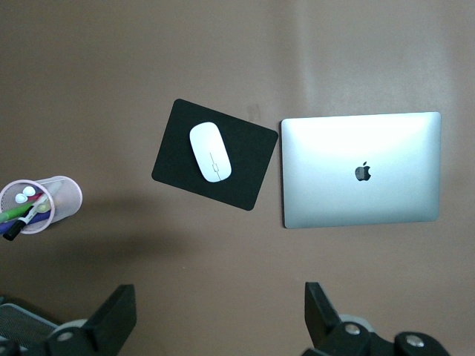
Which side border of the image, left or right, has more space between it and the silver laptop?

left

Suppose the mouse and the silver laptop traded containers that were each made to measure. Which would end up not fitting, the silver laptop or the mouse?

the silver laptop

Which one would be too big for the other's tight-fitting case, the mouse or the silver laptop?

the silver laptop

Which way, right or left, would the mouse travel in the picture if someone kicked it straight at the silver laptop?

right

